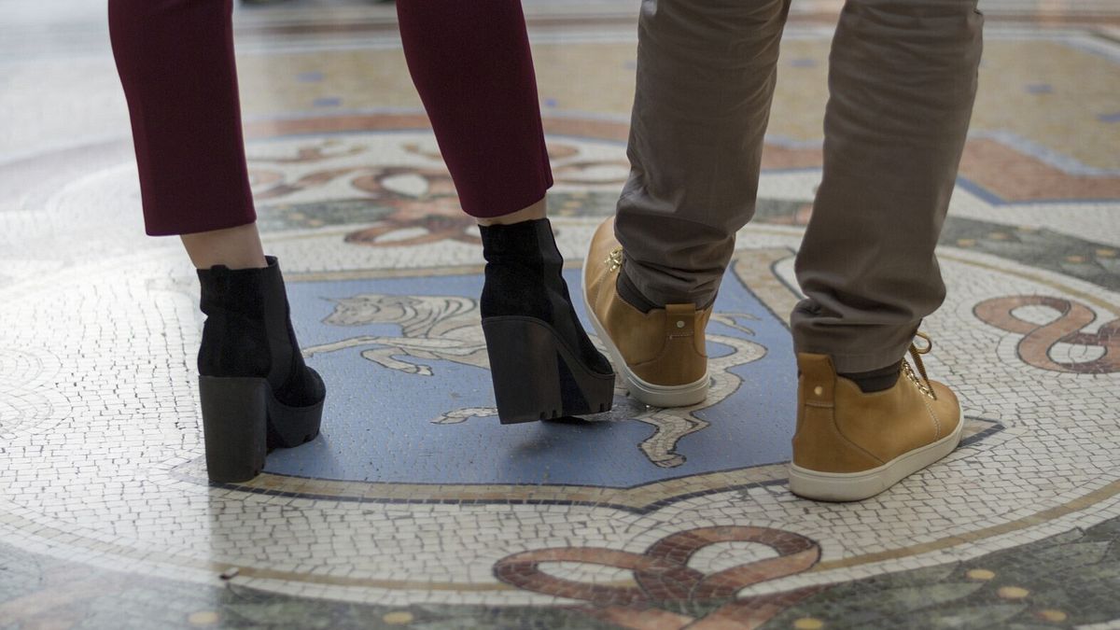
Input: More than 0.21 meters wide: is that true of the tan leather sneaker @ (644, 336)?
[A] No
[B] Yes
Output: [A]
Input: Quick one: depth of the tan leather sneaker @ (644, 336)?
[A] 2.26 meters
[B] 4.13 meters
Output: [A]
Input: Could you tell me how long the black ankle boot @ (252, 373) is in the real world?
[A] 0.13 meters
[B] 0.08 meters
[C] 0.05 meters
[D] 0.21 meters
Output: [D]
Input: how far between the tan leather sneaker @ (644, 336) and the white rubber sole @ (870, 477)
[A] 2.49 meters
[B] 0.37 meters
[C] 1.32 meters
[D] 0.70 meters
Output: [B]
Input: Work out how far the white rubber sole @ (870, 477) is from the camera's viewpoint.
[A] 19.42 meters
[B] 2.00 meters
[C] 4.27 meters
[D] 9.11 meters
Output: [B]
